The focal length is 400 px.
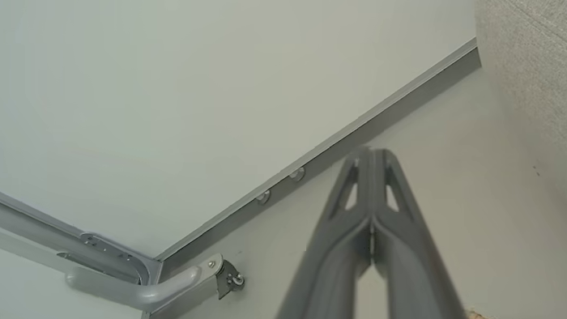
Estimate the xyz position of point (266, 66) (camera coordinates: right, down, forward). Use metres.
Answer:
(-0.027, -0.149, 0.647)

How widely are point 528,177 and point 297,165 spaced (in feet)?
1.383

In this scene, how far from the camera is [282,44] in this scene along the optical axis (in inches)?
24.48

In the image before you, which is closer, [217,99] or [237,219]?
[217,99]

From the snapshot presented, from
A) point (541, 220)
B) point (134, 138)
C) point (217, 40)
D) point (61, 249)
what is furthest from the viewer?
point (61, 249)

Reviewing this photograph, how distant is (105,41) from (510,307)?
0.649 meters

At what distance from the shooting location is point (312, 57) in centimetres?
63.5

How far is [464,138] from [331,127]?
239mm

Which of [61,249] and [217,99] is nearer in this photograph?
[217,99]

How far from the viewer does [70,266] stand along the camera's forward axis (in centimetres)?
79.0

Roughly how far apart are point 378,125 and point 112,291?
22.90 inches

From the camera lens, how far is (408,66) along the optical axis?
645 millimetres

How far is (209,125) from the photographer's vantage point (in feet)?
2.365

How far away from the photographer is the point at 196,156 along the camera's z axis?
767mm

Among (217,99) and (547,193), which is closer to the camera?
(547,193)

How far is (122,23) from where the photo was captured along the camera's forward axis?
600 mm

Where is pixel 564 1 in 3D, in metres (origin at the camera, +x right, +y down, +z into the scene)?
(0.174, -0.098, 0.213)

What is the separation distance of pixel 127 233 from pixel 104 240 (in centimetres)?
4.9

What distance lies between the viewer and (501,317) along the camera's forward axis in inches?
17.07

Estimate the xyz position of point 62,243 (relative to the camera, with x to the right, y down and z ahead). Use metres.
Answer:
(-0.414, 0.157, 0.851)

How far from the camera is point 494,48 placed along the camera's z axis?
0.977ft

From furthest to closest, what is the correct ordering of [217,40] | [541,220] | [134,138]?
[134,138] > [217,40] > [541,220]

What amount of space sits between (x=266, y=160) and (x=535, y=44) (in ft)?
1.901
